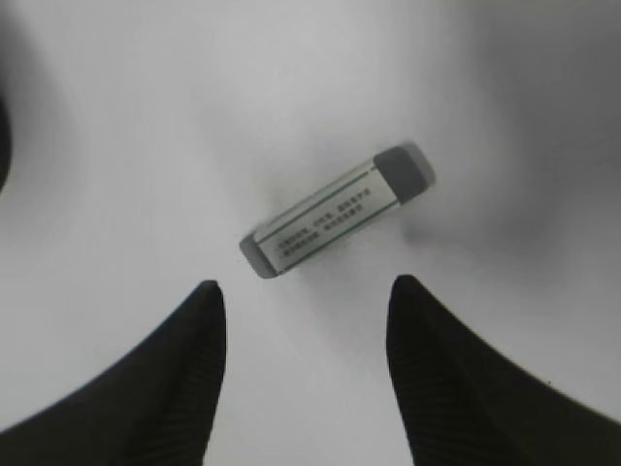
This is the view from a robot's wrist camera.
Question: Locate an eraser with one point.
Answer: (338, 211)

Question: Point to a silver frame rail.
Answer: I don't see any silver frame rail in this image.

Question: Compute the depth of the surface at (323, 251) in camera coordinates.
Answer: 16.0 centimeters

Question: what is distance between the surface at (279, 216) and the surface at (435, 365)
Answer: 8.3 centimeters

